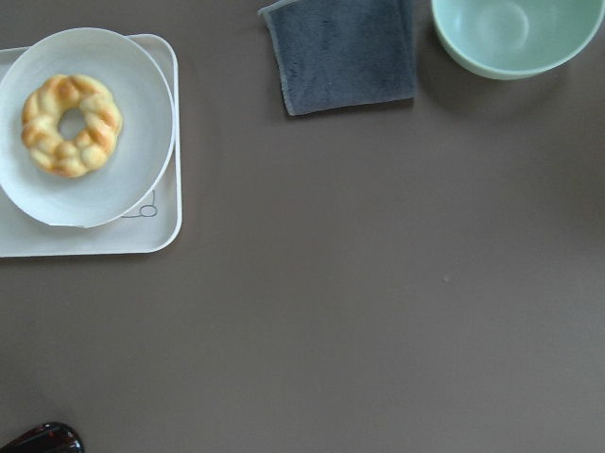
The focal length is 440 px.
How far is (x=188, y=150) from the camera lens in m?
0.433

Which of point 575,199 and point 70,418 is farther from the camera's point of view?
point 70,418

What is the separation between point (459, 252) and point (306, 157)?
6.54 inches

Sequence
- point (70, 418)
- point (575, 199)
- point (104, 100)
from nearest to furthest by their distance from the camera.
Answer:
point (575, 199)
point (104, 100)
point (70, 418)

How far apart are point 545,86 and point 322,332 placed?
0.300 metres

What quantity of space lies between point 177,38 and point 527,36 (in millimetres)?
326

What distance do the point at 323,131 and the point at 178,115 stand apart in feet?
0.449

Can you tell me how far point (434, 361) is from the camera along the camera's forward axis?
15.34 inches

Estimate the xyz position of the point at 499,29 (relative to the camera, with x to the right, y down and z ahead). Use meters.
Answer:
(0.174, -0.174, 0.387)

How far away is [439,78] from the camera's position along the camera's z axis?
404 millimetres

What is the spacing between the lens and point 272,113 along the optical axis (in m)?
0.422

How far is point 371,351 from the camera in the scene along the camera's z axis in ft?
1.307

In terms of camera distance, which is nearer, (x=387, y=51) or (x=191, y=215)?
(x=387, y=51)

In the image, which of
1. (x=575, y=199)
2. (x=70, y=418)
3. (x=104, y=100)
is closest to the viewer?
(x=575, y=199)

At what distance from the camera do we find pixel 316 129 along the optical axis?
420mm

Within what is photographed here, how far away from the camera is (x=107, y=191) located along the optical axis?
41.9cm

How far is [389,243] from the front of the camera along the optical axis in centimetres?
40.2

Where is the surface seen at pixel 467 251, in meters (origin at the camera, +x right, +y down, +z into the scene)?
(0.146, 0.024, 0.391)

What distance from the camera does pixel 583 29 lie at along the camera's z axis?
349mm

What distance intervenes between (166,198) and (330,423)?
0.856ft

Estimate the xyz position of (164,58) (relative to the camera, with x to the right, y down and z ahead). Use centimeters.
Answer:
(-13.4, -16.0, 42.1)

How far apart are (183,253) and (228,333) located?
90mm

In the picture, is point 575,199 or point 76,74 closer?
point 575,199
